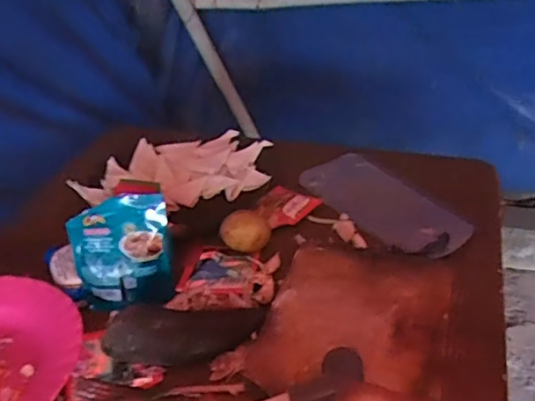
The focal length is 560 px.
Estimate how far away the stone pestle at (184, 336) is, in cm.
49.5
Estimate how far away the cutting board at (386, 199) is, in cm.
68.7
